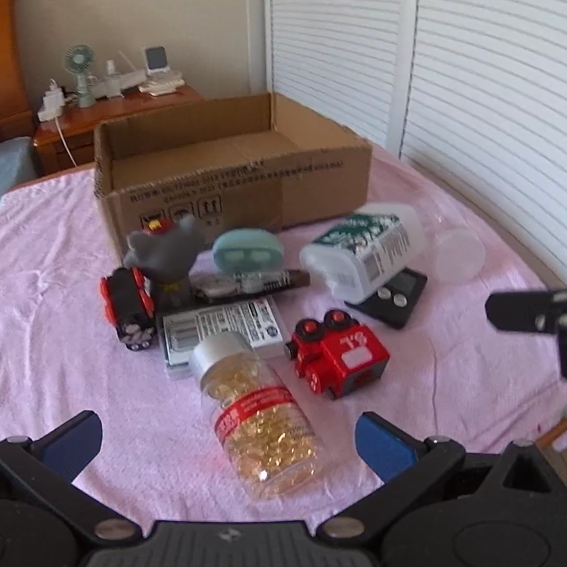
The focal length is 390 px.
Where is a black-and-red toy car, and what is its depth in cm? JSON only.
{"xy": [336, 354], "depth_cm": 22.2}
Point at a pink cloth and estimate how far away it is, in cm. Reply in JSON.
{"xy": [35, 354], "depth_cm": 27.3}
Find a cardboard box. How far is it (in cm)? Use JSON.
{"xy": [264, 161], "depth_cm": 29.6}
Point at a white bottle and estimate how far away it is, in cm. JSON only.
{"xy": [374, 244], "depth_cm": 24.8}
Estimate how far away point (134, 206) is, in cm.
28.6
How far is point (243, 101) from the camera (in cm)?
47.4
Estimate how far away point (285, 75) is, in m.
1.106
